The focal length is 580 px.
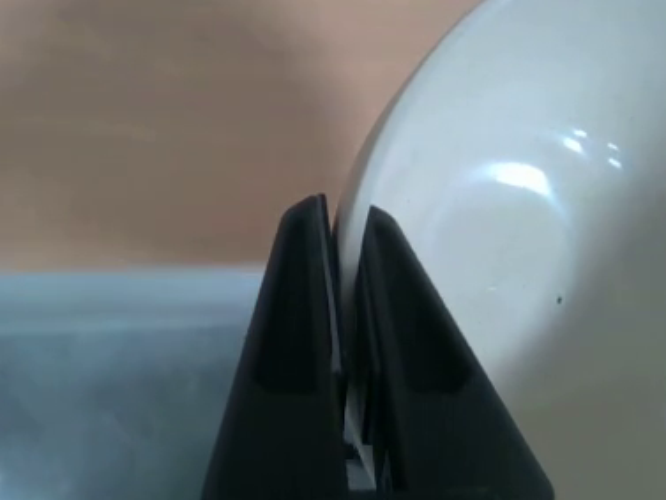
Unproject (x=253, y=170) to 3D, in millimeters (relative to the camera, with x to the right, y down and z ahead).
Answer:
(-39, -39, 280)

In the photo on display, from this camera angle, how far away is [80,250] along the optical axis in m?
0.250

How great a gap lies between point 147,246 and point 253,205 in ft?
0.176

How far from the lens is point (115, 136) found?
262mm

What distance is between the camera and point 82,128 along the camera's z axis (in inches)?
10.13

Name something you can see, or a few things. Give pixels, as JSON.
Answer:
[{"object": "large cream bowl", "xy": [615, 241]}]

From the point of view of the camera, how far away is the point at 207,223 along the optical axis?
10.61 inches

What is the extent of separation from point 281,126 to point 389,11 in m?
0.093

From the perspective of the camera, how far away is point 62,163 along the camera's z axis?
0.830ft

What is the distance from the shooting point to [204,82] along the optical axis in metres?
0.279

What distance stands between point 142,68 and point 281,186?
3.45 inches

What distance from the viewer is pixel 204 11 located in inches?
11.16

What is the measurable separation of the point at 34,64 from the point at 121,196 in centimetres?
7.2

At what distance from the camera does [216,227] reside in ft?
0.888

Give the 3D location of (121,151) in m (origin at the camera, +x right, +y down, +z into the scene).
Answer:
(-0.099, -0.046, 0.262)
